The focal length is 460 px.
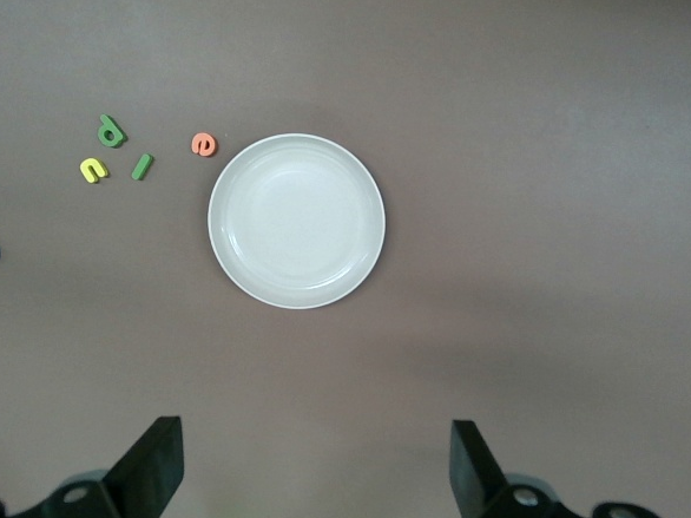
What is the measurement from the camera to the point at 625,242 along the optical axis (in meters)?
0.542

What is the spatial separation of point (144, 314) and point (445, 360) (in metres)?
0.379

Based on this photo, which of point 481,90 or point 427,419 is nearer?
point 481,90

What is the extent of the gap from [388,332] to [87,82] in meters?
0.447

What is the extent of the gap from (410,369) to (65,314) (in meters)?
0.436

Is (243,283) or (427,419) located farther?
(427,419)

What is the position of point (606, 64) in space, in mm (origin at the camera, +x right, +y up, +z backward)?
(289, 215, -499)

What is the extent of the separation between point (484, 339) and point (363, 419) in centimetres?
18.6

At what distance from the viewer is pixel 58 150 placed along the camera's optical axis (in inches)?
20.49

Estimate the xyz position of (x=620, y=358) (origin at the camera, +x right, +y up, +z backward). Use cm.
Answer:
(35.2, -12.7, -57.2)

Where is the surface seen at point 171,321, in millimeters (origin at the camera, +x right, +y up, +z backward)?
(-215, -78, -565)

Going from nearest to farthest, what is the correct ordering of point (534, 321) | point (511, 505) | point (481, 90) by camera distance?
point (511, 505), point (481, 90), point (534, 321)

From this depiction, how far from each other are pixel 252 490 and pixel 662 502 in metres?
0.561

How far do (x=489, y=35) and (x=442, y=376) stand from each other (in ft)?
1.322

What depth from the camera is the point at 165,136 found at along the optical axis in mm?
517

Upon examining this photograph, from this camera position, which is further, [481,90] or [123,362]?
[123,362]

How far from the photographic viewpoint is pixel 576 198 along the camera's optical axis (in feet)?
1.744

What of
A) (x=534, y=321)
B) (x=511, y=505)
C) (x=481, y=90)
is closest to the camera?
(x=511, y=505)

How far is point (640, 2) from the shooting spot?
1.595 ft

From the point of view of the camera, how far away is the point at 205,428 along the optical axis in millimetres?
595

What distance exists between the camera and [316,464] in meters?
0.605

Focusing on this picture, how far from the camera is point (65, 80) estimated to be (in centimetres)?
50.4

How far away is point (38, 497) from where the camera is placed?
2.035ft
